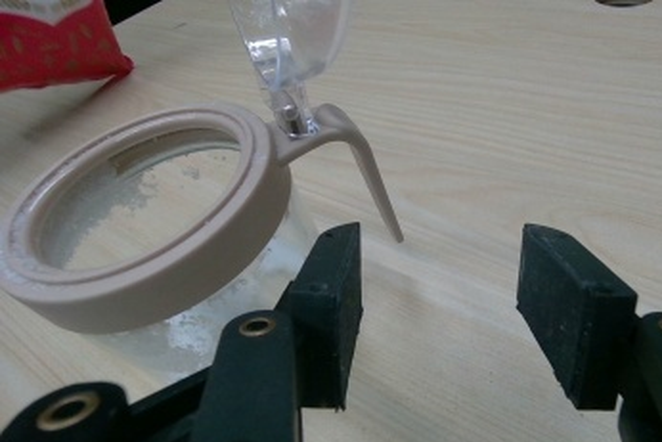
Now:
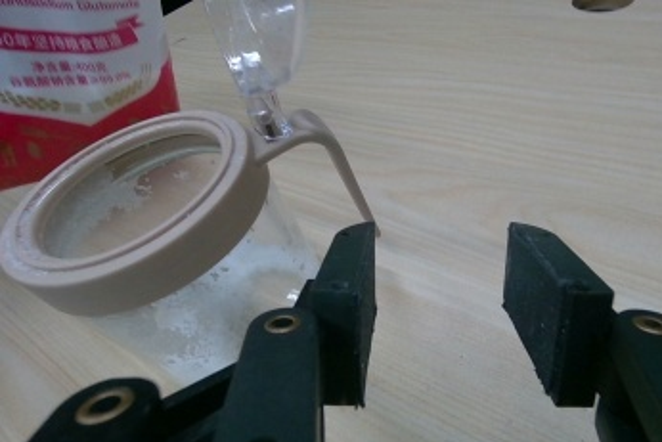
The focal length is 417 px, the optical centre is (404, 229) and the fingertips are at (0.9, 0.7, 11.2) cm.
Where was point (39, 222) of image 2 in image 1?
[35, 225]
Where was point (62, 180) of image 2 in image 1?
[61, 177]
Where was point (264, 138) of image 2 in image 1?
[289, 136]
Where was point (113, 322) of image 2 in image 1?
[120, 339]
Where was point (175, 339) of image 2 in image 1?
[186, 357]
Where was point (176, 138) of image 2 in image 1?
[187, 132]
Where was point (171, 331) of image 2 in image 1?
[182, 349]
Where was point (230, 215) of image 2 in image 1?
[253, 221]
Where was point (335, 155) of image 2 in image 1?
[362, 155]
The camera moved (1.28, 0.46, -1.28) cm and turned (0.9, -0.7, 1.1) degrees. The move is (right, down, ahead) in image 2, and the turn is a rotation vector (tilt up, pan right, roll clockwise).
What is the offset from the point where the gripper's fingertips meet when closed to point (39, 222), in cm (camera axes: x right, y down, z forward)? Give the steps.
Match in image 1: (35, 225)
Lens distortion: small
Corrected for the turn = (35, 225) rotated by (-0.9, 0.7, -1.1) degrees = (44, 239)
Disparity in y = 239 - 222 = 17 px
Pixels from centre = 239 - 229 = 10 px
Depth = (focal length * move down - pixels from centre * move ahead) / disparity = (417 * 0.46 - 10 * (-1.28)) / 17 = (191.82 - (-12.8)) / 17 = 204.62 / 17 = 12.0 cm
Right of the camera = (x - centre x) * depth / focal length = (39 - 404) * 12.0 / 417 = -10.5 cm
Down from the camera = (y - centre y) * depth / focal length = (222 - 229) * 12.0 / 417 = -0.2 cm
From the fingertips = (right, down, depth) - fingertips = (-10.5, -0.2, 12.0) - (0.9, 0.7, 11.2) = (-11.4, -0.9, 0.8) cm
Would closing now pinch that exact spot? no
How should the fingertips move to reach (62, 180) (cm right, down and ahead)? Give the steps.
Match in image 1: (61, 177)
Lens distortion: small, but the point shifts too little to triangulate reliably
Depth: about 14.2 cm
Right of the camera: about -11.8 cm
Down from the camera: about -1.7 cm
From the fingertips = (right, down, depth) - fingertips = (-11.8, -1.7, 14.2) - (0.9, 0.7, 11.2) = (-12.7, -2.4, 3.0) cm
Would closing now pinch that exact spot? no
